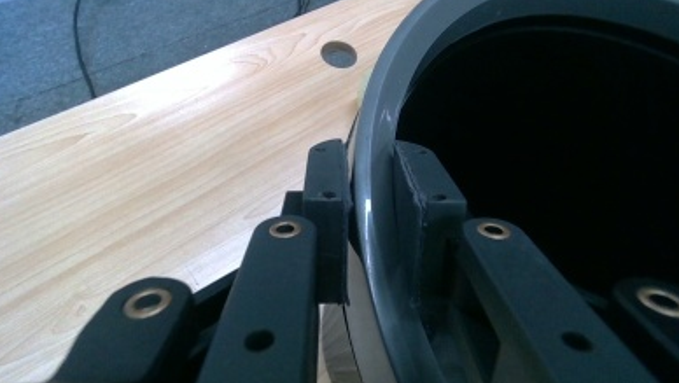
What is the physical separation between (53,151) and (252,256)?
1.363 ft

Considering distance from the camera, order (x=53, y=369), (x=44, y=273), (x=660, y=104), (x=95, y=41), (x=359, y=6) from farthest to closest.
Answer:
(x=95, y=41) → (x=359, y=6) → (x=44, y=273) → (x=53, y=369) → (x=660, y=104)

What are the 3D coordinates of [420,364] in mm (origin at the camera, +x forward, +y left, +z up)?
(80, -17, -37)

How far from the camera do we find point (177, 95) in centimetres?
43.2

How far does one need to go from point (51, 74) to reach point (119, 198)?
104.9 cm

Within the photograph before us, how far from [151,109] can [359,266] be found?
405mm

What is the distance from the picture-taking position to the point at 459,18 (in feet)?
0.47

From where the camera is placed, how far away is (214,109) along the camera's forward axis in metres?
0.43

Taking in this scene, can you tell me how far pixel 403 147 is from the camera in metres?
0.10

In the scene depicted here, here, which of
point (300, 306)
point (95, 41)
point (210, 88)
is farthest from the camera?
point (95, 41)

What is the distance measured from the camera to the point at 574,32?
176 millimetres

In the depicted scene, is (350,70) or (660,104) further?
(350,70)

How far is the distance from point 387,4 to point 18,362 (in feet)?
1.94

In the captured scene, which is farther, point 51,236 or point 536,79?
point 51,236

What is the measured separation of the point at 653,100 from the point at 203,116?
0.39m

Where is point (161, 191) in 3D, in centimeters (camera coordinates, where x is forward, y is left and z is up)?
(37.9, 17.7, 0.0)

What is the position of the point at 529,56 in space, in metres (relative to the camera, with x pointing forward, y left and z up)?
(0.182, -0.093, 0.066)

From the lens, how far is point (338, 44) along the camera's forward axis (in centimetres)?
51.2

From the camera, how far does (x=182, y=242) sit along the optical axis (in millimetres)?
360

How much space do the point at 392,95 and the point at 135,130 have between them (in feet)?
1.23

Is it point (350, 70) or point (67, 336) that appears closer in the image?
point (67, 336)

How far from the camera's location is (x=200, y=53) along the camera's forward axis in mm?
1245

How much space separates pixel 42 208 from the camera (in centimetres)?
35.3
